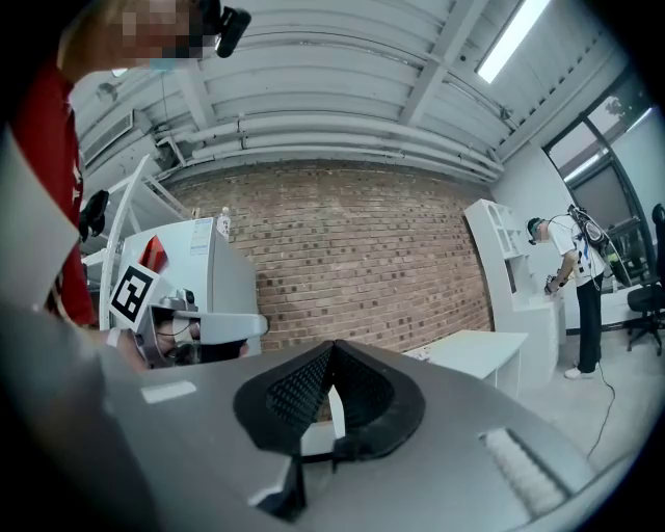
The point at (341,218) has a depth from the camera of 119.9cm.
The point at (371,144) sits 121.4cm from the camera.
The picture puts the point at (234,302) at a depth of 57.8cm.
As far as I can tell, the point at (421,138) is 113.8cm from the camera.
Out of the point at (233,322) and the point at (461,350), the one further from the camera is the point at (461,350).
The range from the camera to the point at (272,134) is 101.7cm.
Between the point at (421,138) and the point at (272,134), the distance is 134.2cm.
